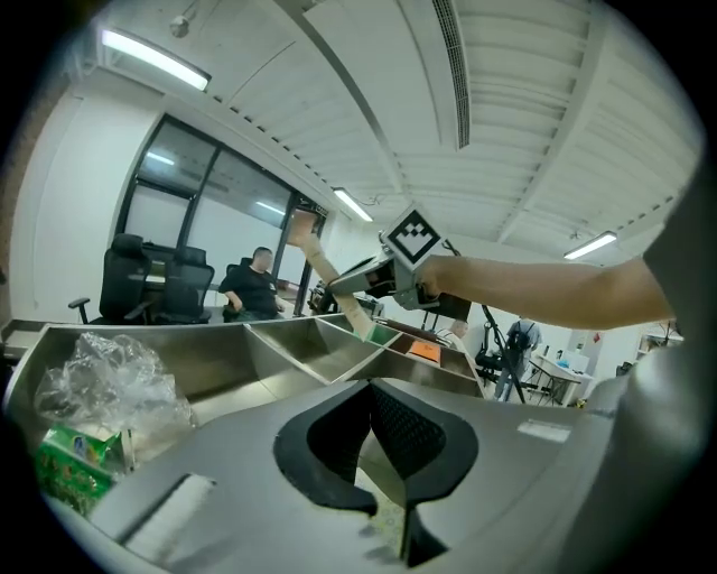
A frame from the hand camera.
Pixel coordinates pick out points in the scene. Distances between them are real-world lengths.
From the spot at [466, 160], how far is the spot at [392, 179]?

1.00 m

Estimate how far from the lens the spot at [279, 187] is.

2.68 m

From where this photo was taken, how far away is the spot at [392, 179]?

2.11 m

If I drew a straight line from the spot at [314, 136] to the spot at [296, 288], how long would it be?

2.95 m

